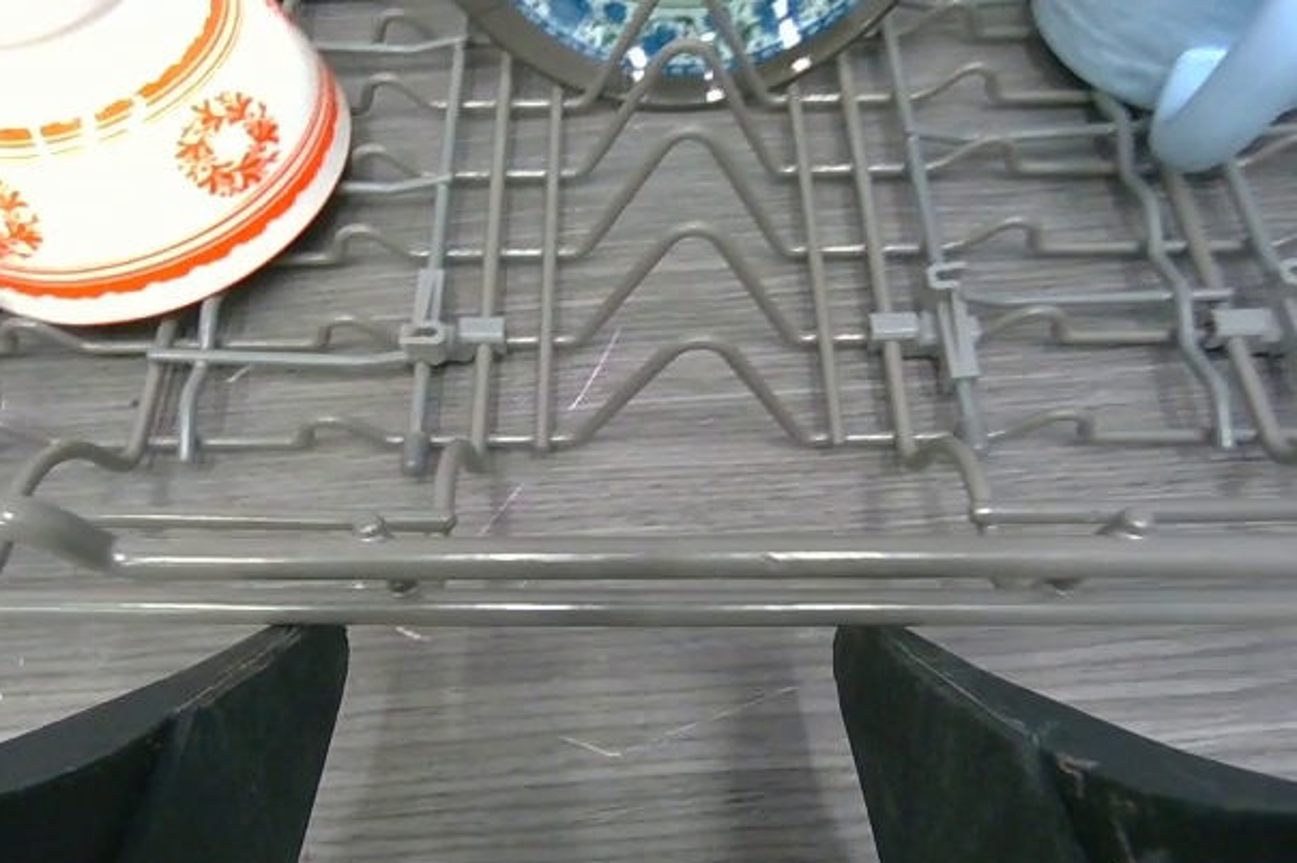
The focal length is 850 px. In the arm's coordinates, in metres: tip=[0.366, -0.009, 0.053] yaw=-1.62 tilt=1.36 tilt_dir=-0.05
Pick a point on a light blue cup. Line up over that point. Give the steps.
Light blue cup: at (1207, 65)
Where the gripper would land: (586, 625)
Gap right in the image ≈ 0.156 m
Gap up in the image ≈ 0.146 m
Image right, in the arm's axes = (cos(yaw), sin(yaw)) = (cos(-1.62), sin(-1.62)) = (-0.049, -0.999)
Image up, in the arm's axes = (-sin(yaw), cos(yaw)) = (0.999, -0.049)
Move = gap right × image right + gap up × image up = 0.156 × (-0.049, -0.999) + 0.146 × (0.999, -0.049) = (0.138, -0.163) m
Target = tip + move = (0.366, -0.009) + (0.138, -0.163) = (0.504, -0.172) m
Distance to move = √(0.138² + (-0.163)²) = 0.214 m
Lined up to begin with (within 0.02 m)? 0.214 ≥ 0.02, so no
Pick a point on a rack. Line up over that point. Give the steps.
Rack: at (464, 331)
Where the gripper would land: (586, 625)
Gap right in the image ≈ -0.032 m
Gap up in the image ≈ 0.089 m
Image right, in the arm's axes = (cos(yaw), sin(yaw)) = (cos(-1.62), sin(-1.62)) = (-0.049, -0.999)
Image up, in the arm's axes = (-sin(yaw), cos(yaw)) = (0.999, -0.049)
Move = gap right × image right + gap up × image up = -0.032 × (-0.049, -0.999) + 0.089 × (0.999, -0.049) = (0.090, 0.028) m
Target = tip + move = (0.366, -0.009) + (0.090, 0.028) = (0.456, 0.019) m
Distance to move = √(0.090² + 0.028²) = 0.094 m
Lined up to begin with (within 0.02 m)? 0.094 ≥ 0.02, so no
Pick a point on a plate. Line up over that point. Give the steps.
Plate: at (559, 37)
Where the gripper would land: (586, 625)
Gap right in the image ≈ -0.009 m
Gap up in the image ≈ 0.185 m
Image right, in the arm's axes = (cos(yaw), sin(yaw)) = (cos(-1.62), sin(-1.62)) = (-0.049, -0.999)
Image up, in the arm's axes = (-sin(yaw), cos(yaw)) = (0.999, -0.049)
Move = gap right × image right + gap up × image up = -0.009 × (-0.049, -0.999) + 0.185 × (0.999, -0.049) = (0.185, 0.000) m
Target = tip + move = (0.366, -0.009) + (0.185, 0.000) = (0.551, -0.009) m
Distance to move = √(0.185² + 0.000²) = 0.185 m
Lined up to begin with (within 0.02 m)? 0.185 ≥ 0.02, so no
